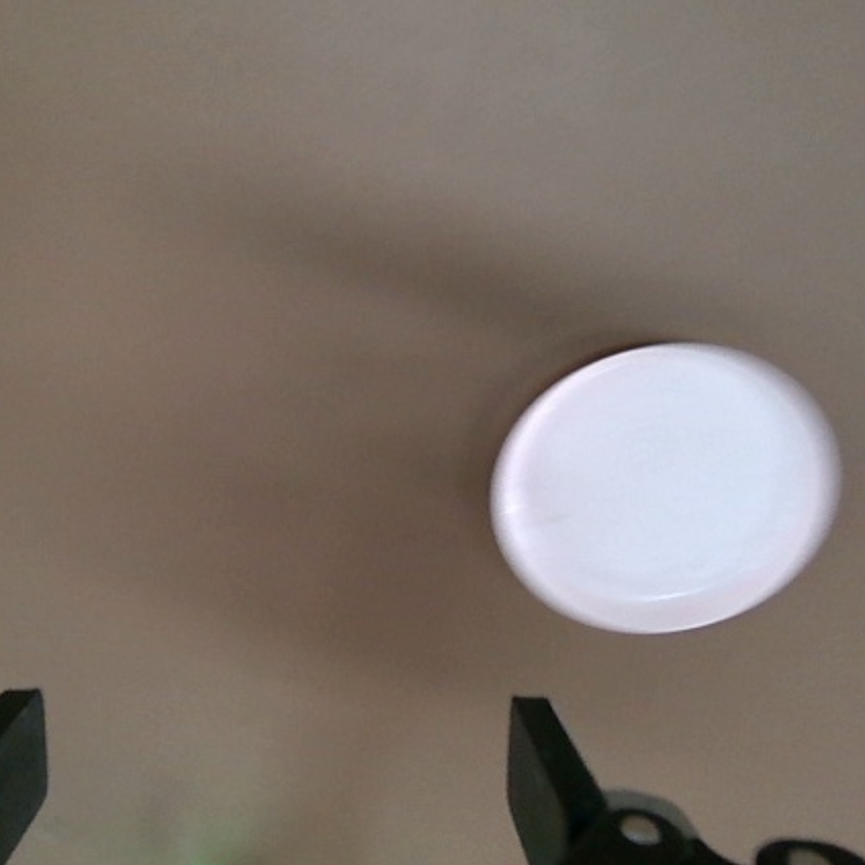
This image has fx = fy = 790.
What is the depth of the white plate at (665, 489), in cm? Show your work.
Actual size ~ 20.1 cm
Edges: (495, 531), (834, 446)
Size in the image = sqrt((834 - 495)**2 + (531 - 446)**2) = 349 px
Distance = focal length * actual size / size in the image = 790 * 20.1 / 349 = 45.5 cm
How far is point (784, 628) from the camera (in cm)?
49.8
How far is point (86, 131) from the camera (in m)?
0.464
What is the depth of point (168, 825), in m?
0.641
